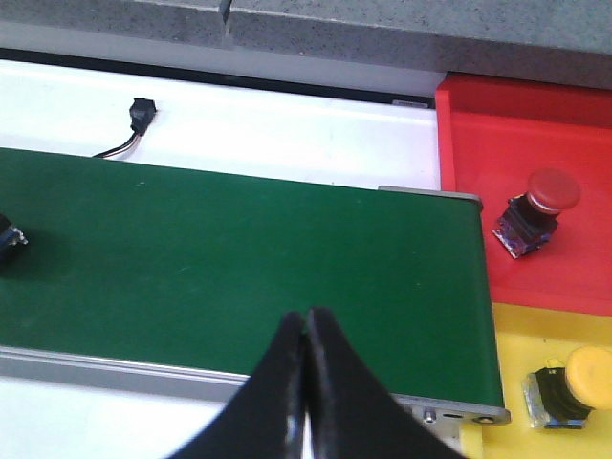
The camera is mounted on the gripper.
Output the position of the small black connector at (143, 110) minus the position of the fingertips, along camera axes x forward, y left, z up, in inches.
(13.5, 6.4, 5.5)
